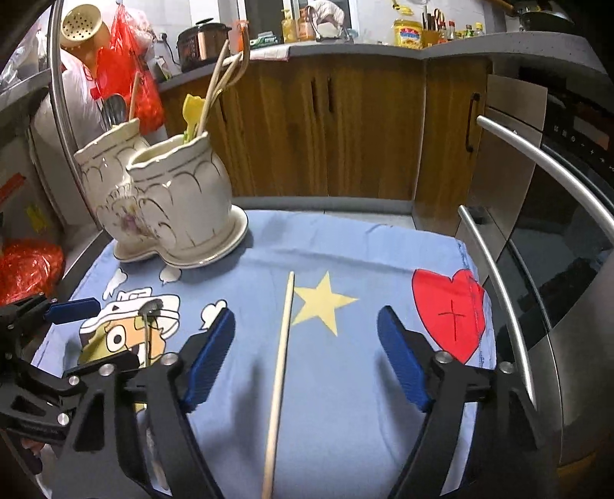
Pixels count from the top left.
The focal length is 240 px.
Estimate how far from the lens the holder at 172,203 is.
a. 27.0 centimetres
b. 15.8 centimetres
b

distance from the holder at 172,203 to the wooden chopstick at 279,368?
a. 8.7 centimetres
b. 38.2 centimetres
c. 14.2 centimetres
d. 23.3 centimetres
c

So how far away from us is the wooden chopstick at 279,368 in this picture?
a. 53.8 centimetres
b. 27.5 centimetres
c. 7.2 centimetres
d. 14.0 centimetres
d

What's the camera's distance to the spot at 301,208?
a. 507.4 centimetres
b. 57.6 centimetres
c. 118.9 centimetres
d. 245.6 centimetres
c

does the spot at 194,208 exceed 7.1 centimetres in distance from the camera
a. No
b. Yes
b

So how far is the spot at 303,103 from the spot at 301,208?
a. 29.6 centimetres
b. 53.1 centimetres
b

Camera-to-spot at 341,115 range?
a. 39.5 centimetres
b. 18.9 centimetres
c. 82.3 centimetres
c

Give me the range from the camera to the spot at 303,68.
a. 34.8 centimetres
b. 143.1 centimetres
c. 70.6 centimetres
d. 290.3 centimetres
c

